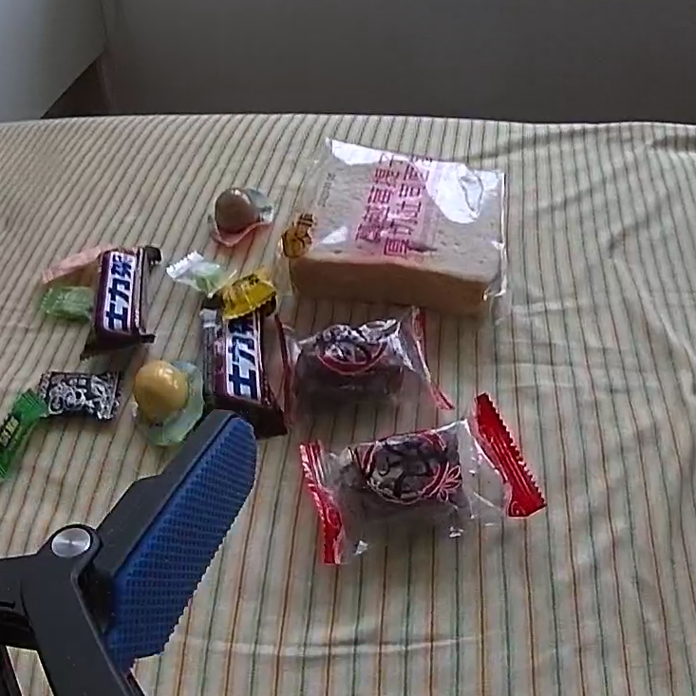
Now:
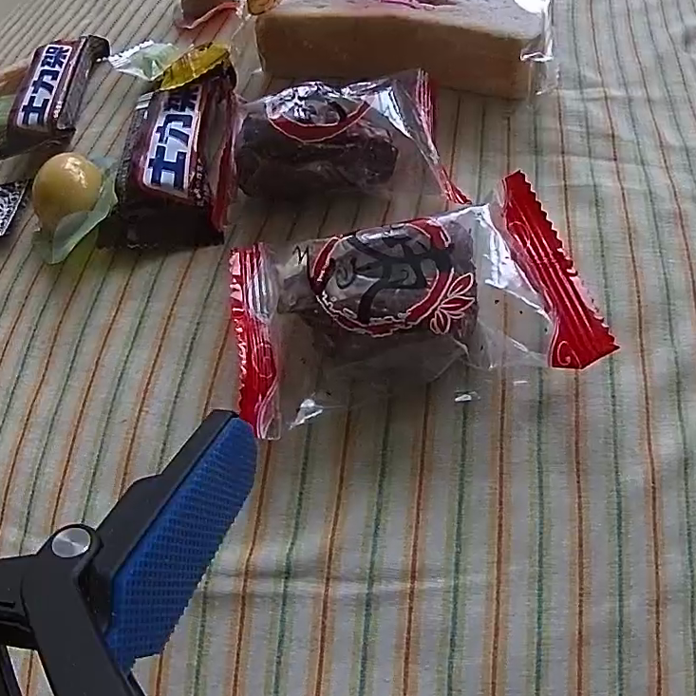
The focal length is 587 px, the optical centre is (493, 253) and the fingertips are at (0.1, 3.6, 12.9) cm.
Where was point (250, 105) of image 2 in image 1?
[302, 342]
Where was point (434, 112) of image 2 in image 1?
[425, 337]
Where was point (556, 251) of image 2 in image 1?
[510, 445]
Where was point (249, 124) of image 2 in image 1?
[304, 358]
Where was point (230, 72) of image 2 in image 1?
[273, 300]
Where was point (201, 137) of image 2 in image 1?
[263, 357]
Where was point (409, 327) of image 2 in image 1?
[424, 499]
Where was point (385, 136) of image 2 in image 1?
[395, 365]
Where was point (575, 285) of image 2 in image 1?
[522, 466]
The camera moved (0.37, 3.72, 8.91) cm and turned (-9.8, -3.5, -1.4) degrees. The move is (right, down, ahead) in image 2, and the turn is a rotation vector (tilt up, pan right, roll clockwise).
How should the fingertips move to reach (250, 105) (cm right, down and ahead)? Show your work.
In image 1: (302, 342)
Lens distortion: too large to triangulate
Estimated depth ≈ 15.4 cm
Right of the camera ≈ -7.0 cm
Down from the camera ≈ -4.2 cm
From the fingertips = (right, down, depth) - fingertips = (-7.0, -4.2, 15.4) - (0.1, 3.6, 12.9) = (-7.1, -7.8, 2.5) cm
Would closing now pinch that exact spot? no
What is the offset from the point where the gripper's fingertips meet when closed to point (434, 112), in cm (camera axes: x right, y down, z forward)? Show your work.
In image 1: (425, 337)
Lens distortion: small
Corrected for the turn = (425, 337) rotated by (9.8, 3.5, 1.4) degrees = (461, 235)
Parallax in y = 235 - 112 = 123 px
Pixels from centre = 235 - 253 = -18 px
Depth = (focal length * move down - pixels from centre * move ahead) / parallax = (587 * 3.72 - (-18) * 8.91) / 123 = (2183.64 - (-160.38)) / 123 = 2344.02 / 123 = 19.1 cm
Right of the camera ≈ -2.0 cm
Down from the camera ≈ -4.7 cm
From the fingertips = (right, down, depth) - fingertips = (-2.0, -4.7, 19.1) - (0.1, 3.6, 12.9) = (-2.1, -8.3, 6.2) cm
Would closing now pinch that exact spot? no
